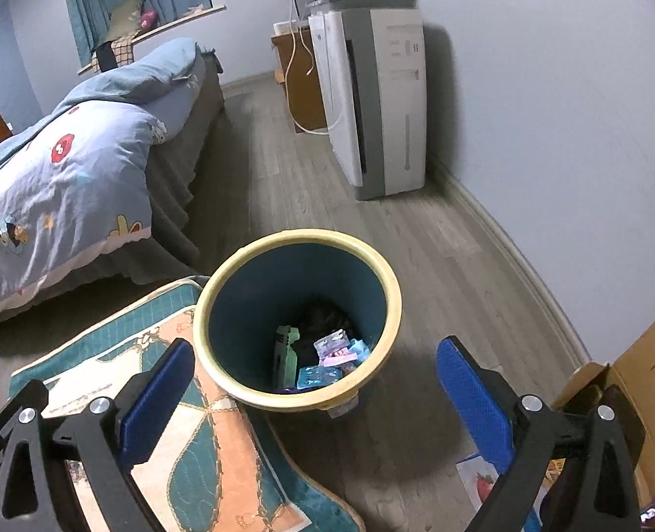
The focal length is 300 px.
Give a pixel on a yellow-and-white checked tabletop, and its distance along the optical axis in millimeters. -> Not in this picture
How far does the spot at 560,319 sit from the spot at 383,170 (millimeters)? A rough figure will do. -> 621mm
Can the camera see the bin right now? -> Yes
Can you tell me whether the spot at 213,192 or the spot at 159,239 is closer to the camera? -> The spot at 159,239
